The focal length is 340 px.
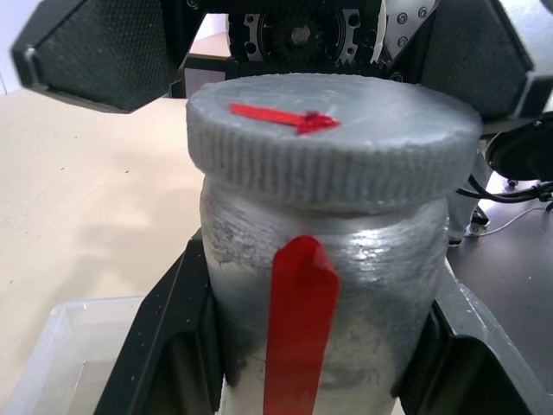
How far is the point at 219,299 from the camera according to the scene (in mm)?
63

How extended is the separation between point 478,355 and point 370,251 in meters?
0.027

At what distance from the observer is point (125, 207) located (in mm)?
355

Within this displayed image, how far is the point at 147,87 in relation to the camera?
3.29 inches

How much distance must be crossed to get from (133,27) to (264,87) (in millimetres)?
33

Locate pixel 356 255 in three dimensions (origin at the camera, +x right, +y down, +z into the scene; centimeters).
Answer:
(1.3, 0.7, 5.4)

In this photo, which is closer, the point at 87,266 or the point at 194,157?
the point at 194,157

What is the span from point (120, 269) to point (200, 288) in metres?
0.253

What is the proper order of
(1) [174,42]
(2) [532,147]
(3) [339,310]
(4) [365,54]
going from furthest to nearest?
(2) [532,147] → (4) [365,54] → (1) [174,42] → (3) [339,310]

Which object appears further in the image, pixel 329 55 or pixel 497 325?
pixel 329 55

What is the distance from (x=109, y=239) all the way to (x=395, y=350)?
0.310m

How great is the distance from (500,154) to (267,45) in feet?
0.819

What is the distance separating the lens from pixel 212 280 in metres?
0.063

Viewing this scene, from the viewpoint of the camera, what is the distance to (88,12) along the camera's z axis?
0.063 meters

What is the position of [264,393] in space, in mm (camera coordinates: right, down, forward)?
(-2, 35, 65)

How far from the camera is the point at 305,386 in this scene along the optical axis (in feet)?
0.202

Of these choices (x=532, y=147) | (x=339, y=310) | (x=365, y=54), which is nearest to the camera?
(x=339, y=310)

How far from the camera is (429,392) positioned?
0.064 m

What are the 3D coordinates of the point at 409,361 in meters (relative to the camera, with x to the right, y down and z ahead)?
(0.026, 0.030, 0.065)

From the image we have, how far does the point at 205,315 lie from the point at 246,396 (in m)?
0.022

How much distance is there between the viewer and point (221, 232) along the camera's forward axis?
0.190 ft

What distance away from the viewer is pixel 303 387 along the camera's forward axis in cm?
6.2

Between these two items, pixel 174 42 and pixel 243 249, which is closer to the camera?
pixel 243 249
